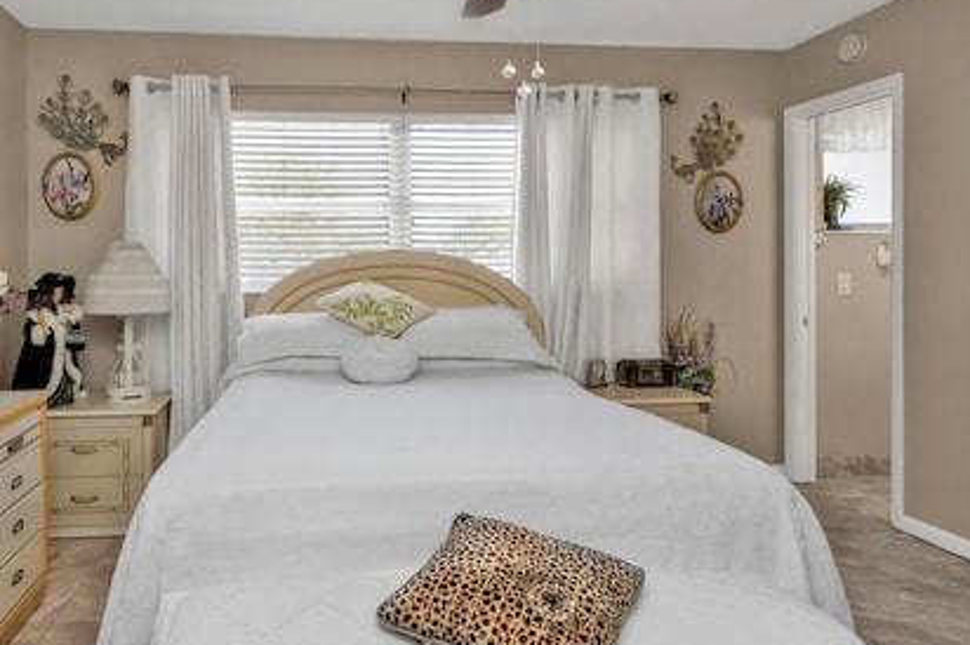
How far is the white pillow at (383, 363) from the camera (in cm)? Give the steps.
Edges: (339, 360), (418, 360)
Real span ≈ 34.5 cm
Span in pixels = 418 - 339 = 79 px
Focal length ≈ 700 px
Distance = focal length · real span / span in pixels = 700 · 34.5 / 79 = 305.7 cm
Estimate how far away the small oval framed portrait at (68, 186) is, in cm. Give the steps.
Edges: (68, 150), (68, 221)
Real span ≈ 38.2 cm
Span in pixels = 221 - 150 = 71 px
Distance = focal length · real span / span in pixels = 700 · 38.2 / 71 = 376.6 cm
